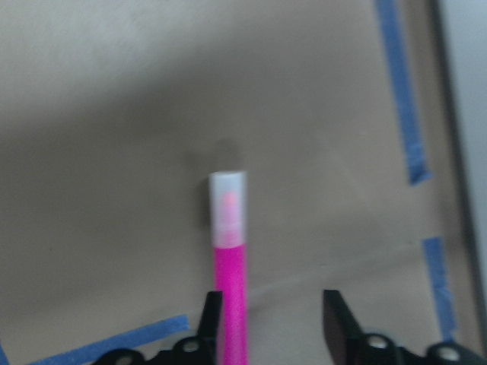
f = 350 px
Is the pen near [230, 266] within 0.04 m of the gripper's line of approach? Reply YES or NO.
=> YES
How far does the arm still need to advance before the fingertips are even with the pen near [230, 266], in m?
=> 0.021 m
